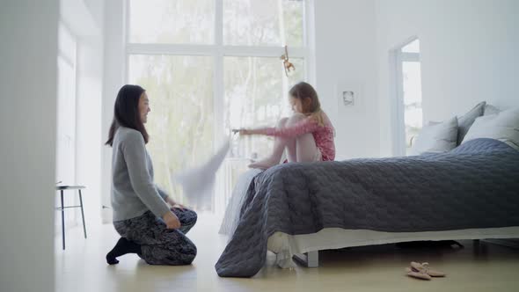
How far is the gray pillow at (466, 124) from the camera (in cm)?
326.1
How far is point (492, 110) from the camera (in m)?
3.16
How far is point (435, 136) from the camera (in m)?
3.28
